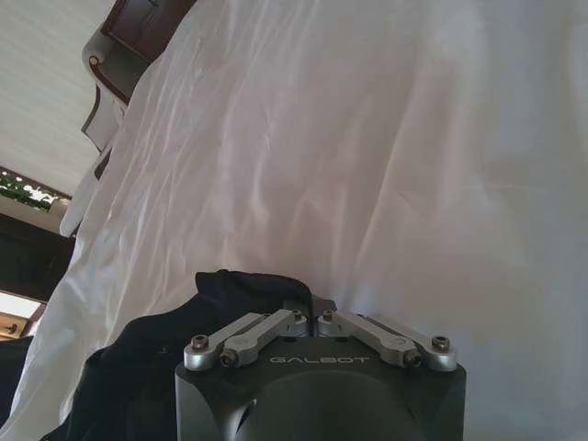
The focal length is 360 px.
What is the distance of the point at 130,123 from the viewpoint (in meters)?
1.067

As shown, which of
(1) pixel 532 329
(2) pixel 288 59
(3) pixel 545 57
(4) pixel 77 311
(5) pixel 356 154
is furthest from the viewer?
(4) pixel 77 311

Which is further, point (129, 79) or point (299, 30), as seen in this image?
point (129, 79)

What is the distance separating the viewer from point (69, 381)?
52.2 centimetres

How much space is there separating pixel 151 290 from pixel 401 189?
30.8cm

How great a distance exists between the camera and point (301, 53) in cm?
37.5

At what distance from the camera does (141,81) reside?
4.171 feet

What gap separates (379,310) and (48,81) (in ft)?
12.654

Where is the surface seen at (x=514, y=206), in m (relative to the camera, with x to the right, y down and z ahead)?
(0.101, -0.008, 0.161)

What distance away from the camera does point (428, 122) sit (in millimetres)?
220

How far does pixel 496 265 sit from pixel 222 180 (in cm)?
29.1

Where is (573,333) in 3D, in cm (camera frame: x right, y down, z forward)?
(10.2, 3.9, 12.7)

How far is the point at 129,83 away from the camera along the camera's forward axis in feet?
8.710

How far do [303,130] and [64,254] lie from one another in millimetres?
4995

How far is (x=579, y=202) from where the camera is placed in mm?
142

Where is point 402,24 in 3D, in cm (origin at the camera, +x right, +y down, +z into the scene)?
(8.9, -15.7, 28.0)

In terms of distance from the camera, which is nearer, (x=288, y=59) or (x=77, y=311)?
(x=288, y=59)

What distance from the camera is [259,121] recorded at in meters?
0.383

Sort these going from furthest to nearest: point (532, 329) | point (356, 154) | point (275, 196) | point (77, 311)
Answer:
point (77, 311) > point (275, 196) > point (356, 154) > point (532, 329)

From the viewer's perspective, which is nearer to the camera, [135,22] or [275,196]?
[275,196]

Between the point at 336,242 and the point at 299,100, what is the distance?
6.62 inches

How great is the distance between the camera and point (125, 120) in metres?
1.133

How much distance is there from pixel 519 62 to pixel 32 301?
5.062 metres
